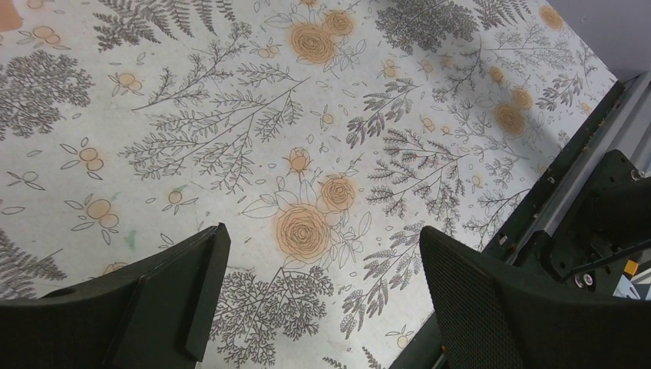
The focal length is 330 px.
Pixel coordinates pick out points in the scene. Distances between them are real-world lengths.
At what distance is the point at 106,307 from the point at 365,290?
0.19m

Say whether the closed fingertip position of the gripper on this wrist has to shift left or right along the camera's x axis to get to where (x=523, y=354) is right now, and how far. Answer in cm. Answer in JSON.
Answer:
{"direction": "right", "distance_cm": 4.4}

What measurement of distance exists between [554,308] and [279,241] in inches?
7.24

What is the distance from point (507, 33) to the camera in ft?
1.31

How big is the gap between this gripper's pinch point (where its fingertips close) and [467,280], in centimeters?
6.8

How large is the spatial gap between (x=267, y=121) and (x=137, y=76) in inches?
3.79

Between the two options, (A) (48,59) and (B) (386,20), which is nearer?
(A) (48,59)

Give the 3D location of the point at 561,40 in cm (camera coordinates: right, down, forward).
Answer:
(31.3, -19.7, 43.6)

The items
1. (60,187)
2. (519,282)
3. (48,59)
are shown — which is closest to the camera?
(519,282)

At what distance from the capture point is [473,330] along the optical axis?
9.4 centimetres

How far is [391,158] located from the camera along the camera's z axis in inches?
11.07

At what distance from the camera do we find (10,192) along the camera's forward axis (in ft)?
0.61

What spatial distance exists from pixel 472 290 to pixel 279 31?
269 mm

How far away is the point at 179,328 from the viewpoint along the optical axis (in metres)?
0.10

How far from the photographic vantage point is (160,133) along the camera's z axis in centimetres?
22.6

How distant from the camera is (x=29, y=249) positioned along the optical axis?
181 millimetres

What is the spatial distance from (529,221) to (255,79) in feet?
0.95

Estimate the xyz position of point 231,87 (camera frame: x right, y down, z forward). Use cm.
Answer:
(-7.4, -7.8, 25.5)

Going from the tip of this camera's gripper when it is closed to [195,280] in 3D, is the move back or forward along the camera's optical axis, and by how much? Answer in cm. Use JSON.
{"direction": "back", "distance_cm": 3.9}

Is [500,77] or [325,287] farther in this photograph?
[500,77]

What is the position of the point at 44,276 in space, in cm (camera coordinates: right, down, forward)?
(-15.5, 4.9, 18.0)

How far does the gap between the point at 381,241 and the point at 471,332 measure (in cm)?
15.8

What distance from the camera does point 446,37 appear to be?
14.16 inches

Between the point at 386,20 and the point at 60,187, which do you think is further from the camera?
the point at 386,20

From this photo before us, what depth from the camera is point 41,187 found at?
0.19 m

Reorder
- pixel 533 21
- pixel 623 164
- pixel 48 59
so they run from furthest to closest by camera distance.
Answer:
pixel 533 21
pixel 623 164
pixel 48 59

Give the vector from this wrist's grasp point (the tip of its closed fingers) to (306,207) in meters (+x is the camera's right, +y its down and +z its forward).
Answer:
(-0.013, -0.005, 0.093)
